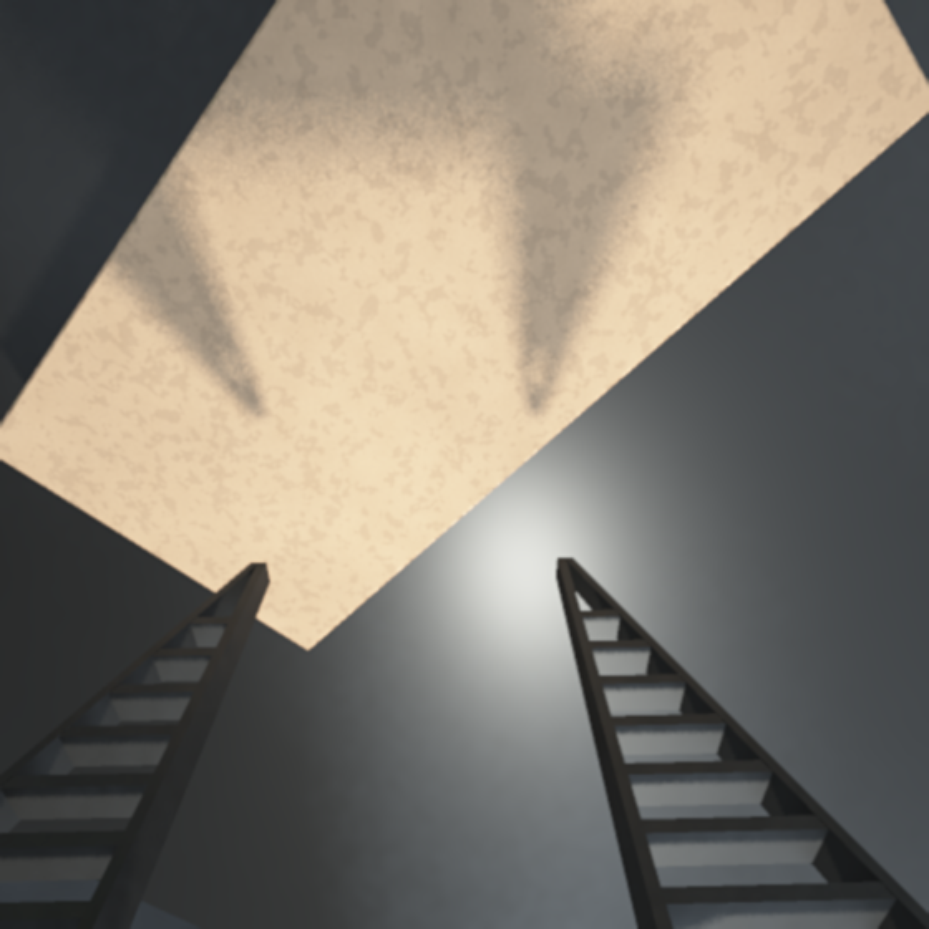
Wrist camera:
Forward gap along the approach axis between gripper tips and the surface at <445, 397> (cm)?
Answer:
Around 3.1 centimetres.
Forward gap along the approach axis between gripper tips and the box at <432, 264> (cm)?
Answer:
Around 3.1 centimetres.
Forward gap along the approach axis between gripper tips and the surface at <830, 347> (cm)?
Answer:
Around 5.5 centimetres.
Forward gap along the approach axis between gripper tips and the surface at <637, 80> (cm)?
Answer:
Around 3.0 centimetres.
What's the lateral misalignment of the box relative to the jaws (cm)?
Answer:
Right: 0.5 centimetres.
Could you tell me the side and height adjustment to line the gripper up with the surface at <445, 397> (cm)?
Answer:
Right: 0.7 centimetres, up: 2.8 centimetres.
